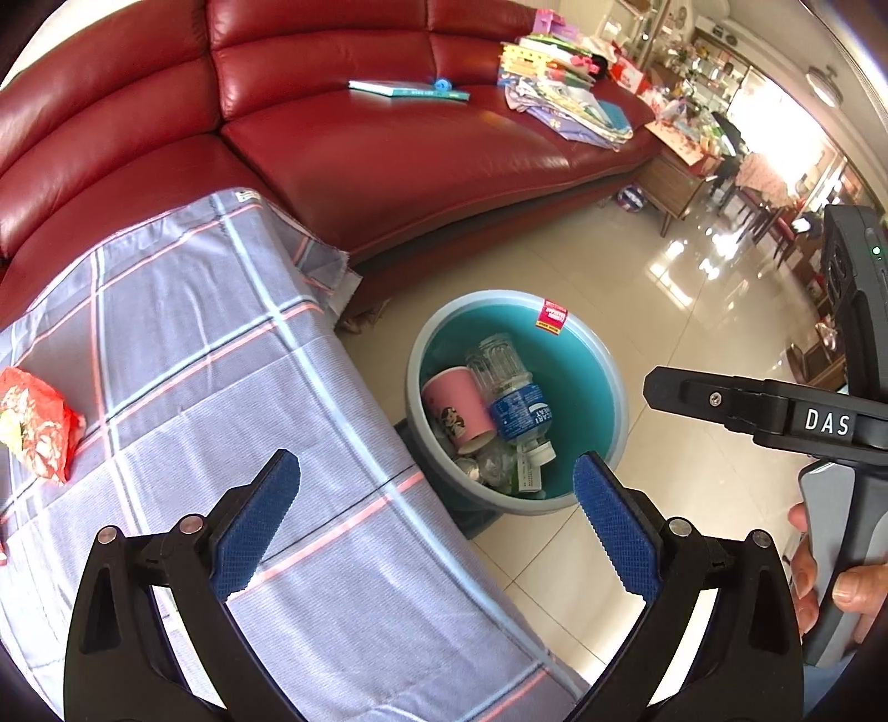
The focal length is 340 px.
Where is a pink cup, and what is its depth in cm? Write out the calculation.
Location: (451, 394)
Opposite edges: (441, 372), (475, 450)
Size in the image = sqrt((475 - 441)^2 + (450 - 372)^2) = 85 px
Actual size ≈ 9.8 cm
Depth = focal length * actual size / size in the image = 340 * 9.8 / 85 = 39.2 cm
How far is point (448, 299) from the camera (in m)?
0.890
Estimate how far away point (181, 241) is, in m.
0.258
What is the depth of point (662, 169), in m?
1.209
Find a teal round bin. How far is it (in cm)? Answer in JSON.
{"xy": [578, 377], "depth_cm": 38.5}
